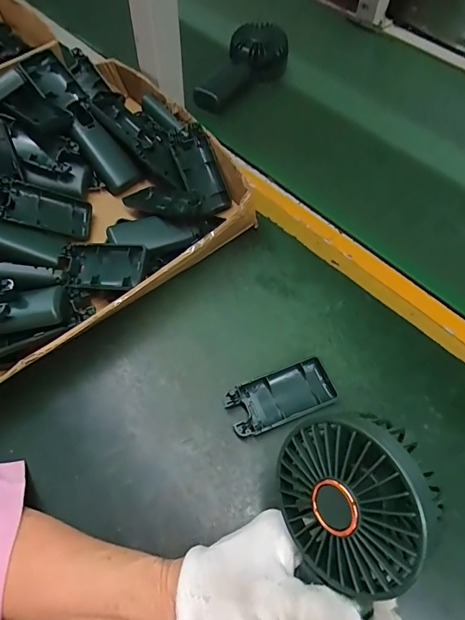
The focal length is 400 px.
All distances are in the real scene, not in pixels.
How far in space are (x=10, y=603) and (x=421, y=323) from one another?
39.1cm

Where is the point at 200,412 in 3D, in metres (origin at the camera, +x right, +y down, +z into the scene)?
(-0.028, 0.090, 0.351)

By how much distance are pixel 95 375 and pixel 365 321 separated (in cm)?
26.1

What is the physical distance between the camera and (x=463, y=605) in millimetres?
291

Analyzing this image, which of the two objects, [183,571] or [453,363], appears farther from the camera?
[453,363]

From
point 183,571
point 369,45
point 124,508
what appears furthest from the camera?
point 369,45

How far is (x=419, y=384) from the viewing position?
36.2 cm

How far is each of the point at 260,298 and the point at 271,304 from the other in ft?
0.041

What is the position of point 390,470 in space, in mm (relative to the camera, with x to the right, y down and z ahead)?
(86, 88, 219)

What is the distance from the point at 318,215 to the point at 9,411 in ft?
1.224

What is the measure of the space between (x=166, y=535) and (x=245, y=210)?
0.966ft

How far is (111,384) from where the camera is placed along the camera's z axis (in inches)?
14.30

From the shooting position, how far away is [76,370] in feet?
1.216

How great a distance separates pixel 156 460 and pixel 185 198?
0.852ft

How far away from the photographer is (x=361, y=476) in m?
0.218

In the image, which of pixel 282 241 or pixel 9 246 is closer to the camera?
pixel 9 246

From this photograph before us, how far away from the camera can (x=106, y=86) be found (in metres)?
0.508

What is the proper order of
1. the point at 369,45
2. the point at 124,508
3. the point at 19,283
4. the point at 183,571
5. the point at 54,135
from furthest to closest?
the point at 369,45 → the point at 54,135 → the point at 19,283 → the point at 124,508 → the point at 183,571

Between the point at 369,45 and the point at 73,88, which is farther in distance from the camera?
the point at 369,45

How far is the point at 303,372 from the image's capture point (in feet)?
1.186

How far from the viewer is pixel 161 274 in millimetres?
365

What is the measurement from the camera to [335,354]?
37.6 centimetres

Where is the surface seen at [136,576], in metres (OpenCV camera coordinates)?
(-0.059, 0.163, 0.245)
